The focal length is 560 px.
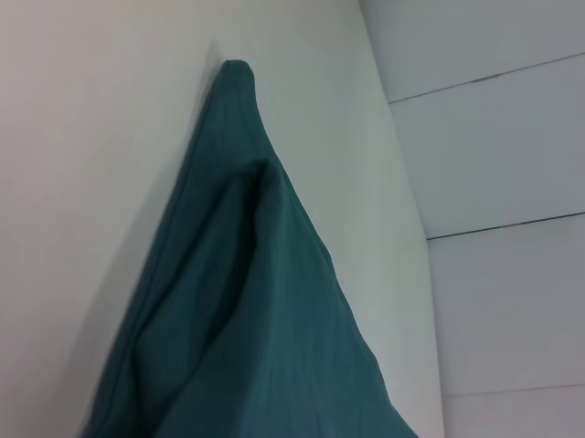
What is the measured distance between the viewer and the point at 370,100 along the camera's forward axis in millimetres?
818

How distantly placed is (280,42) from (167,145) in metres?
0.224

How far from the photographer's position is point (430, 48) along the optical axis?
0.922 m

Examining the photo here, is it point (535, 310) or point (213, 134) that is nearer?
point (213, 134)

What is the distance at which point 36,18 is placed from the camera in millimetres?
178

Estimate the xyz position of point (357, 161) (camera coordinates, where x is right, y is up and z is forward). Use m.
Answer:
(0.083, 0.071, 0.649)

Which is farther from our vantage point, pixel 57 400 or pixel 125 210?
pixel 125 210

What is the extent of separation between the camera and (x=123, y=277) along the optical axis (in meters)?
0.197

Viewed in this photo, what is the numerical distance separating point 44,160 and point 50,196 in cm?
1.1

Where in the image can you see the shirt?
(248, 302)

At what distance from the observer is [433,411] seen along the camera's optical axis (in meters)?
0.880

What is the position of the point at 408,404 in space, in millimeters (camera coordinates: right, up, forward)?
(148, -222, 683)

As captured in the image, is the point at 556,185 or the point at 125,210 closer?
the point at 125,210

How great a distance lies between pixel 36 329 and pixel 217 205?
0.386 feet

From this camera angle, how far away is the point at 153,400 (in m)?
0.184

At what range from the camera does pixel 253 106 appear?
1.056 feet

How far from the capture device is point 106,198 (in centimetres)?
19.5

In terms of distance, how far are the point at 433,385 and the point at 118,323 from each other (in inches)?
32.70
